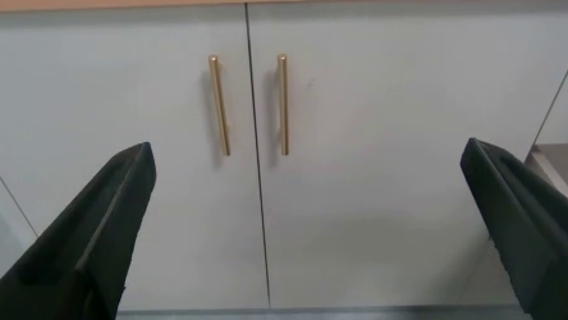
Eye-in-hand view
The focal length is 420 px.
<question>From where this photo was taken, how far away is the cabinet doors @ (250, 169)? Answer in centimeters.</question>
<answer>58.8 cm</answer>
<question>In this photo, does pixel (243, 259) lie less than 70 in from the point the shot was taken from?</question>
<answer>Yes</answer>
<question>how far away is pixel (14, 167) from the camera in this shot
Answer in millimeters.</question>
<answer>571 mm</answer>
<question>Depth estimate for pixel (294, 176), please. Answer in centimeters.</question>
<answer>60.1 cm</answer>
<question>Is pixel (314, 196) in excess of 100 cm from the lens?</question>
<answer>No</answer>
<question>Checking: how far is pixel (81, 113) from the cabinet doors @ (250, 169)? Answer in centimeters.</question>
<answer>23.3 cm</answer>
